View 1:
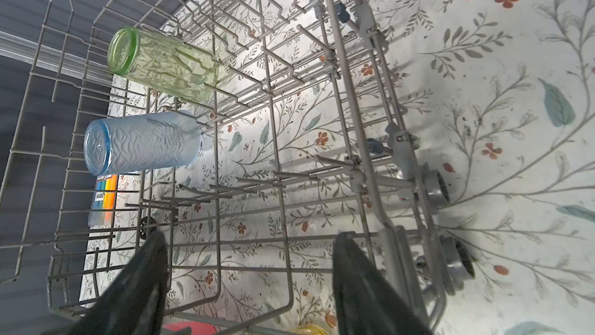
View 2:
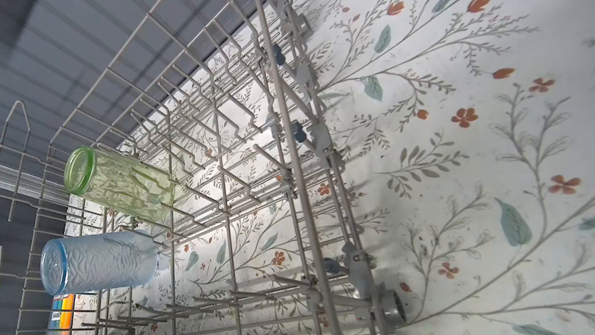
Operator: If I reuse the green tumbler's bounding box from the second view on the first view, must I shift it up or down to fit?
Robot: up
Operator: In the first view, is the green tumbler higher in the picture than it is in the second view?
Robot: yes
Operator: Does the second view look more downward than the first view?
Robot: no
